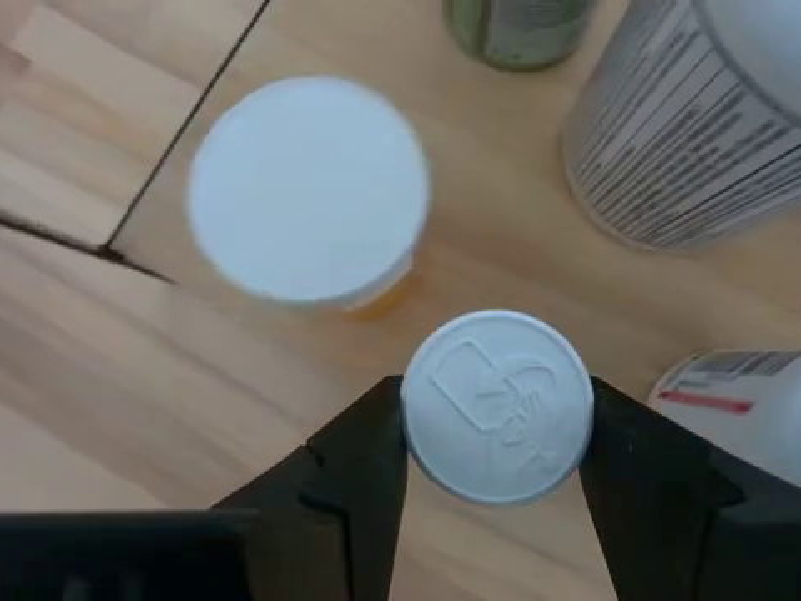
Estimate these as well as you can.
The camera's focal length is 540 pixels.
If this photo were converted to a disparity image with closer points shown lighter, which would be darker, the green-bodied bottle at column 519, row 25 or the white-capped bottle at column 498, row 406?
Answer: The green-bodied bottle
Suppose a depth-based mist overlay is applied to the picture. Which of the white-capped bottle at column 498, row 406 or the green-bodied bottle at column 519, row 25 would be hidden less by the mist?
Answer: The white-capped bottle
